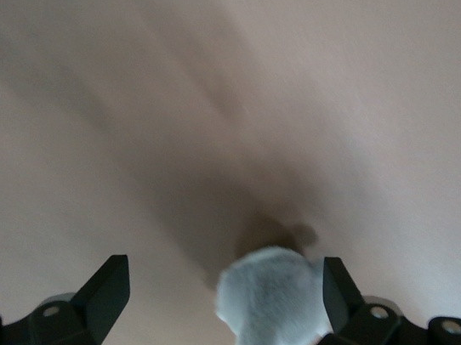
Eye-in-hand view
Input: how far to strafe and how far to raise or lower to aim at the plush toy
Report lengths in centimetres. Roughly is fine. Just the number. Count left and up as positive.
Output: -3, -5
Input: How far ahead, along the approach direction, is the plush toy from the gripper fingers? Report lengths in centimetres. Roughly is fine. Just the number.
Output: 7
